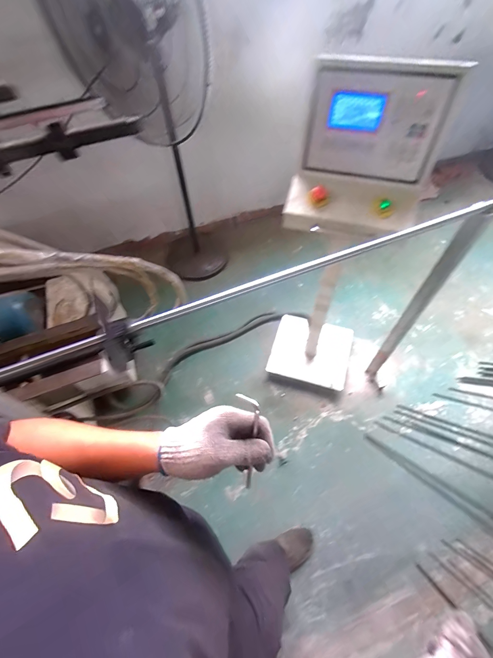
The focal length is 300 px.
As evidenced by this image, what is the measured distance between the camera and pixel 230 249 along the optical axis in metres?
2.037

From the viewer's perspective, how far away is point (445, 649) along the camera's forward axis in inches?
13.35

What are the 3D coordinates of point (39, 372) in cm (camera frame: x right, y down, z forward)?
(-71.5, 15.1, 103.4)

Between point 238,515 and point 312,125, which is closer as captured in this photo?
point 312,125

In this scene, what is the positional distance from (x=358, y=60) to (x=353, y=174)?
0.238 meters

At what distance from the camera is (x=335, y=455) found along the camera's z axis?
1.398m

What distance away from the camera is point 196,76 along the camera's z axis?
101.4 centimetres

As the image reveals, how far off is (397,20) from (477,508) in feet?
7.506

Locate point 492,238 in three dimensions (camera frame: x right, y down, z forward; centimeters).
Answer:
(168.7, -61.8, 205.3)

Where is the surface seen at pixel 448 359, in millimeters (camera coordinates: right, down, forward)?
(1106, 169, 1642)

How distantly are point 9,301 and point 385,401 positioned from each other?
176.1 centimetres

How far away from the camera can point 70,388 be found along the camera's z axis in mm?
1035

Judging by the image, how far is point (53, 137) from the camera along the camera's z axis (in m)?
0.579

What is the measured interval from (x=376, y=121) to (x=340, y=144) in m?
0.094

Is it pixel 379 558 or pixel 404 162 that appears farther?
pixel 379 558

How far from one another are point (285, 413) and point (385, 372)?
23.00 inches

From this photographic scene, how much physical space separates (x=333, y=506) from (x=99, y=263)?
135.7cm

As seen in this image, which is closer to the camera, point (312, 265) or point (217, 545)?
point (217, 545)

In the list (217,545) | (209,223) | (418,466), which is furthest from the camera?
(209,223)

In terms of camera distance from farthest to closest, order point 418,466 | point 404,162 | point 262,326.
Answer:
point 262,326 > point 418,466 > point 404,162

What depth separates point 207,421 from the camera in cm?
37.9

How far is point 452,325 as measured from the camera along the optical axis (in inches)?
67.82

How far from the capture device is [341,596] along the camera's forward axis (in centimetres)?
114.4
